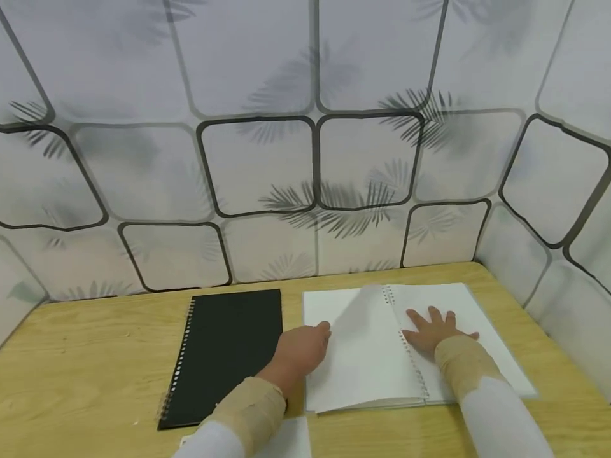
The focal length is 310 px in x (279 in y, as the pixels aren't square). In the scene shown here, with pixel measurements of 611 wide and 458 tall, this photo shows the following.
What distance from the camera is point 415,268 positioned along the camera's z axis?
28.34 inches

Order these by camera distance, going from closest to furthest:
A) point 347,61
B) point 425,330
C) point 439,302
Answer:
1. point 347,61
2. point 425,330
3. point 439,302

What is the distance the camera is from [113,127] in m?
0.476

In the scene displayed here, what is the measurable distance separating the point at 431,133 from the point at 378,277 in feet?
1.148

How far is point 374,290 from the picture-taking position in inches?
25.38

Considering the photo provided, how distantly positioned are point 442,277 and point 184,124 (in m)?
0.617

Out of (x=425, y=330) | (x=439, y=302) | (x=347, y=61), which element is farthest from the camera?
(x=439, y=302)

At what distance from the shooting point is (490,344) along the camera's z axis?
0.532m

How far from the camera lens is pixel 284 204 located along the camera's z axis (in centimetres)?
59.7

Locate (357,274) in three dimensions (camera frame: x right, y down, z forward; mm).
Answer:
(120, 117, 699)

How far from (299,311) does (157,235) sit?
0.323m

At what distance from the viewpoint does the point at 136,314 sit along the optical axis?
0.625 meters

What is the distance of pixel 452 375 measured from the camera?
1.283 ft

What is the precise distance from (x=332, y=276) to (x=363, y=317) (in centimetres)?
14.1

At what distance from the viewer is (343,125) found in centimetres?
51.8

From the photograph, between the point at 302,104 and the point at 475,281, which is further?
the point at 475,281

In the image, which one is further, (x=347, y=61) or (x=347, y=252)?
(x=347, y=252)

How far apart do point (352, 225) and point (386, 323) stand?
0.223m

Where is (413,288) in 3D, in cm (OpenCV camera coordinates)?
(23.1, 14.2, 64.4)

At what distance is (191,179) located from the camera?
1.742 feet

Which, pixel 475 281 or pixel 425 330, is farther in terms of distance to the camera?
pixel 475 281

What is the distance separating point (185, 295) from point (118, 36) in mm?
506

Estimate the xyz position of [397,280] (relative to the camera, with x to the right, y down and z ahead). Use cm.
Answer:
(20.4, 12.7, 67.3)
